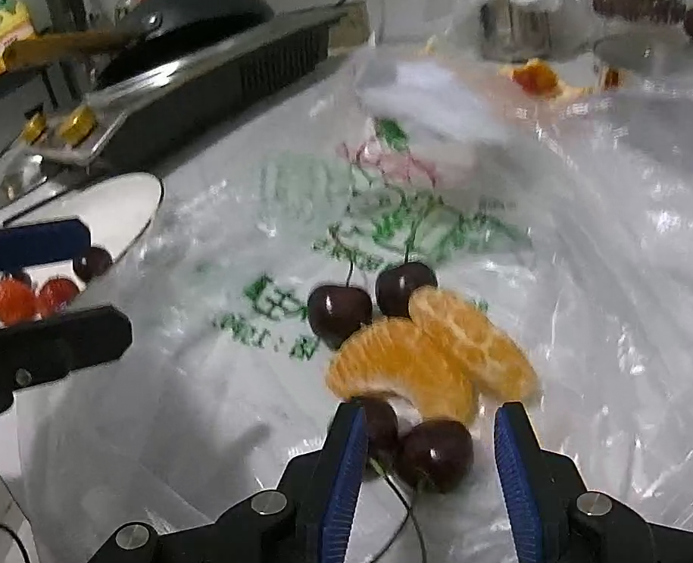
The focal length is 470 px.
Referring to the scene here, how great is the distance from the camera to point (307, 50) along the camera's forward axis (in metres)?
0.551

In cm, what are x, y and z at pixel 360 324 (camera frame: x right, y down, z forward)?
(0.6, 1.8, 20.0)

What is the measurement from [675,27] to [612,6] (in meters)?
0.073

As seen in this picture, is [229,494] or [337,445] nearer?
[337,445]

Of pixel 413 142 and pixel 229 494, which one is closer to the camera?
pixel 229 494

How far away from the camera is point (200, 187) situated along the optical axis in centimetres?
38.5

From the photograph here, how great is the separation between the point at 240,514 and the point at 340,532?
0.065 ft

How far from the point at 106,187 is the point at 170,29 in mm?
289

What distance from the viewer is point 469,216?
0.814 feet

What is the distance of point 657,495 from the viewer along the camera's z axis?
0.109m

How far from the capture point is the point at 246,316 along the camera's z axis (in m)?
0.240

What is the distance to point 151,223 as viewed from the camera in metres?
0.277

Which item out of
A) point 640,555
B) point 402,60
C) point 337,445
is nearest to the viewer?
point 640,555

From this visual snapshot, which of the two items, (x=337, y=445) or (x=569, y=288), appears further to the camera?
(x=569, y=288)

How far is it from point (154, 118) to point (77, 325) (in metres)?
0.353

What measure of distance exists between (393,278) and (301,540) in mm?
141

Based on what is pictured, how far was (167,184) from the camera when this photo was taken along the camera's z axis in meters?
0.414

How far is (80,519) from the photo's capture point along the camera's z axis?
0.162 m

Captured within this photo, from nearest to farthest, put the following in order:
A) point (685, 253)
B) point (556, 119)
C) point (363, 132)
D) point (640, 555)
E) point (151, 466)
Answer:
point (640, 555) → point (685, 253) → point (556, 119) → point (151, 466) → point (363, 132)

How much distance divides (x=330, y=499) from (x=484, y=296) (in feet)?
0.487

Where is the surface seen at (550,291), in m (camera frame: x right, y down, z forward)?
(0.086, 0.004, 0.185)

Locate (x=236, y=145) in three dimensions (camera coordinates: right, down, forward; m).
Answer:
(-0.112, -0.133, 0.441)

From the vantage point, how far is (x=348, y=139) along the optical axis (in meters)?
0.252
